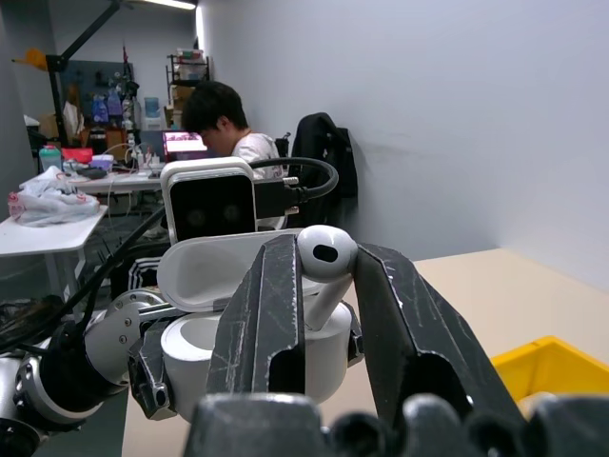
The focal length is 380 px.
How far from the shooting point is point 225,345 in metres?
0.06

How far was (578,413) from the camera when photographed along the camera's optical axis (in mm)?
47

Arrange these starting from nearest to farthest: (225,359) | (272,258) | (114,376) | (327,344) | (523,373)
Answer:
(225,359) < (272,258) < (327,344) < (114,376) < (523,373)

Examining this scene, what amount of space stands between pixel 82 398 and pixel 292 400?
27.7 cm

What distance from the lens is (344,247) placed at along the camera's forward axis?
0.10 meters

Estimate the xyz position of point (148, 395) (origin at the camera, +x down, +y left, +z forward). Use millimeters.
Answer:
(58, 52, 129)

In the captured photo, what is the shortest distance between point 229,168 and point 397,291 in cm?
13.4

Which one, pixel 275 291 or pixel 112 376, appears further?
pixel 112 376

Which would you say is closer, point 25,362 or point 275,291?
point 275,291

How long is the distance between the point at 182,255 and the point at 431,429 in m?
0.14

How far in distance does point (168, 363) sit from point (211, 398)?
0.287 ft

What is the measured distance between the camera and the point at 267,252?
83 mm

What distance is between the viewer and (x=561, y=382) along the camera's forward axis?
38.0cm

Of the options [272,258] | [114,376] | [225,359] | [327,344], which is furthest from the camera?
[114,376]

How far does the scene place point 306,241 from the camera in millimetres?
94

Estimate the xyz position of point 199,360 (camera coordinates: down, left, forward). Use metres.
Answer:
(0.042, 0.032, 0.120)

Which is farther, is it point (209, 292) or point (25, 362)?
point (25, 362)

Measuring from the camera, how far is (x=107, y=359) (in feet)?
0.81

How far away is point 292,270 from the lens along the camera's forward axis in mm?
76

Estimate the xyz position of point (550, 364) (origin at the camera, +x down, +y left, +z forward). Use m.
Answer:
(0.140, -0.259, 0.385)

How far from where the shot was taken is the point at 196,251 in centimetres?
16.8

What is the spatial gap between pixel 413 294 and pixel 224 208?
13.6 centimetres

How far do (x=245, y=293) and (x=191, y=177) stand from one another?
0.12 metres
